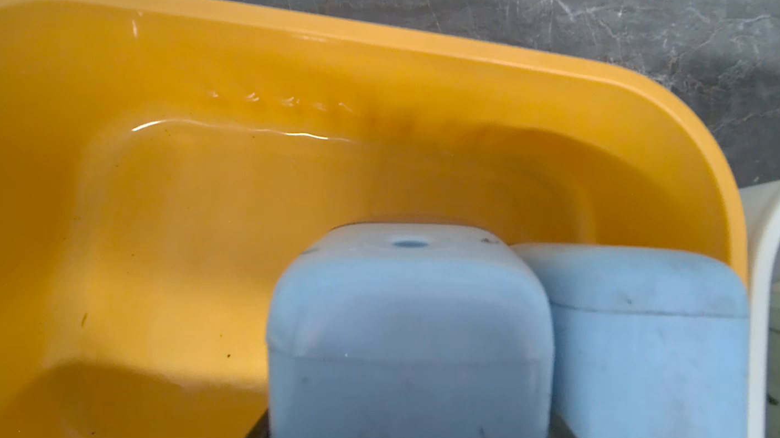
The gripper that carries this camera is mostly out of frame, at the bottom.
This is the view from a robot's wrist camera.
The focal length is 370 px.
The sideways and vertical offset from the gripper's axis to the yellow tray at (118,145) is 114 mm left and 43 mm up.
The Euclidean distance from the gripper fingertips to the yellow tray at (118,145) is 147 mm.
